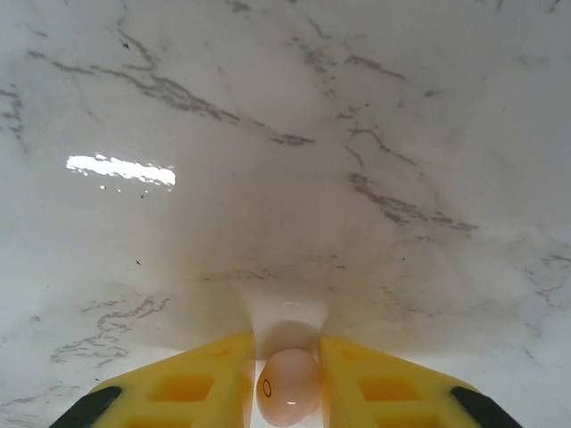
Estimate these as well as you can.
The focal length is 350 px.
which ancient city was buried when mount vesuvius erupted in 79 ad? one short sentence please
pompeii was buried by the eruption, along with nearby herculaneum.
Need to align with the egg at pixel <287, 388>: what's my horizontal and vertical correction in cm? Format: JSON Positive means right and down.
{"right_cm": 0.0, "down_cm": 0.1}
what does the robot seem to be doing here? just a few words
gripping a small egg-like object
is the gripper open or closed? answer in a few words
closed around a small object
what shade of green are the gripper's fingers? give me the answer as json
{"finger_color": "yellow", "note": "the fingers are yellow, not green"}
